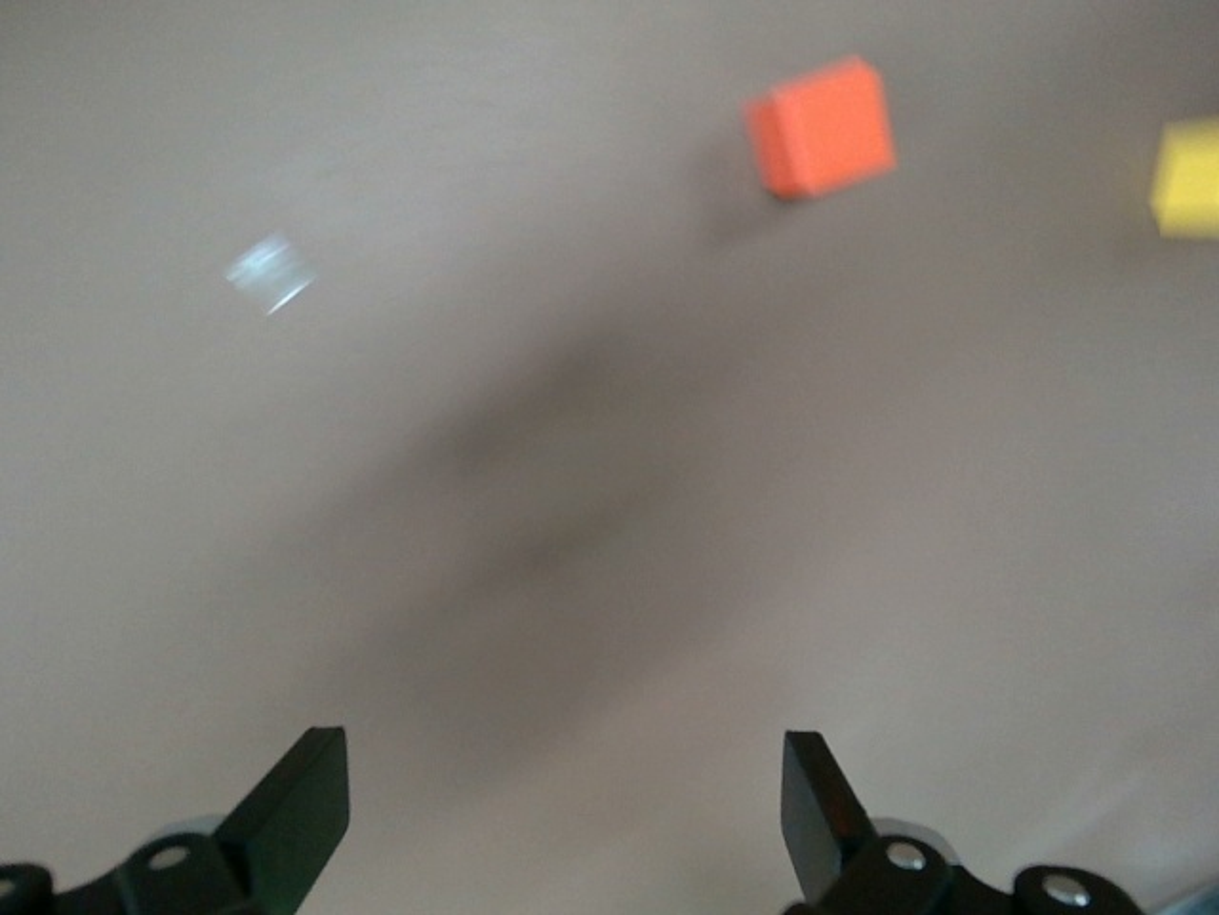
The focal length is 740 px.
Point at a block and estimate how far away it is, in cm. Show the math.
Location: (819, 128)
Opposite edges: (755, 152), (885, 109)
Size in pixels = sqrt((885 - 755)**2 + (152 - 109)**2) = 137 px
Real size ~ 7.1 cm
Distance = focal length * real size / size in pixels = 740 * 7.1 / 137 = 38.4 cm
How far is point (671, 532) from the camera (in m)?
0.481
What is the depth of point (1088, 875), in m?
0.097
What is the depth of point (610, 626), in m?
0.495
